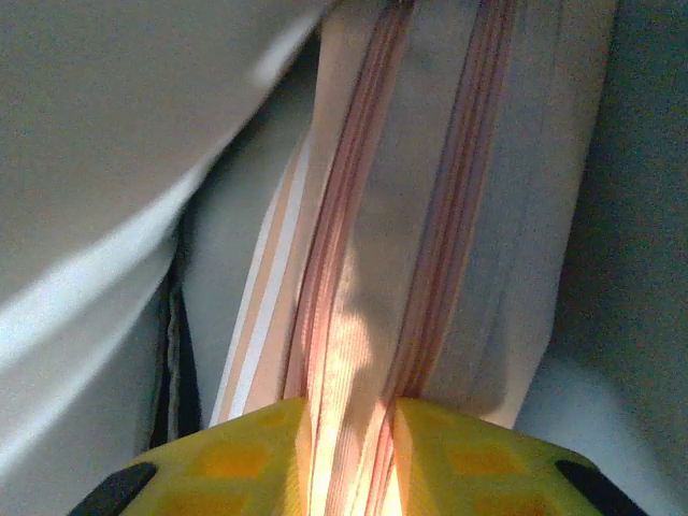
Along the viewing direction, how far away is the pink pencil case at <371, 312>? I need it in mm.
around 87 mm
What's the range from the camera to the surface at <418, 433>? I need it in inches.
around 2.8 in
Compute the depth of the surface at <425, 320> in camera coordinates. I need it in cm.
around 8.4 cm
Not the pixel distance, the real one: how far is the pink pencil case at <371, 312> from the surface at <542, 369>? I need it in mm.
around 43 mm
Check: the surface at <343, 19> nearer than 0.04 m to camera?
no
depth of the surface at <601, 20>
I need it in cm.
around 8.5 cm
